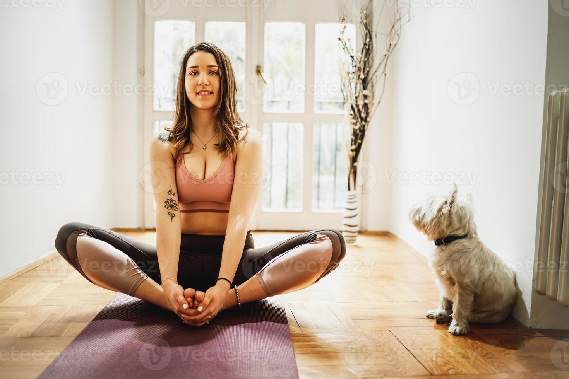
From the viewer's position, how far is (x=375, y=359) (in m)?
1.41

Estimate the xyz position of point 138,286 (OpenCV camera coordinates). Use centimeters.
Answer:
(-54, 36, 165)

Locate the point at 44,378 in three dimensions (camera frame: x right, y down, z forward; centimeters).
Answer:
(-65, 51, 121)

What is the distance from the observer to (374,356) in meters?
1.44

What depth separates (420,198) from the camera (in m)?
2.97

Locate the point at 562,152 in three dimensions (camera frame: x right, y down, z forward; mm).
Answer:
(893, -118, 1445)

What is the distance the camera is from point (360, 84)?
3.35 m

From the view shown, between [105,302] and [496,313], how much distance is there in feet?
5.21

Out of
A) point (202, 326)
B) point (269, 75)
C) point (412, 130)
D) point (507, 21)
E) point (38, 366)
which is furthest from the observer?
point (269, 75)

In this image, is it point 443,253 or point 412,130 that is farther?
point 412,130

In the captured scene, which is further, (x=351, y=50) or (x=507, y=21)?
(x=351, y=50)

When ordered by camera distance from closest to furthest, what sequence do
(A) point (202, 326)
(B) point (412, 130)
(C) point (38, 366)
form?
(C) point (38, 366)
(A) point (202, 326)
(B) point (412, 130)

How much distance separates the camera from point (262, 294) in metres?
1.69

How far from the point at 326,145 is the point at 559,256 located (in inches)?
98.5

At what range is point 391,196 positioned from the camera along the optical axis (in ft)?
12.3

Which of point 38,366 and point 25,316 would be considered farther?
point 25,316

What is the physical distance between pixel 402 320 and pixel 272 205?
88.4 inches

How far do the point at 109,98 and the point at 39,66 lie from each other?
1.11 m

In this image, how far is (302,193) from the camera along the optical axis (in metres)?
3.84

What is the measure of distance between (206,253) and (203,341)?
1.38 ft

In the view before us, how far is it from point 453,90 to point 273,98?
1704 mm

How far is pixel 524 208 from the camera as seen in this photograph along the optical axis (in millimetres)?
1719

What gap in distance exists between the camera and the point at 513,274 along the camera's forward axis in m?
1.76
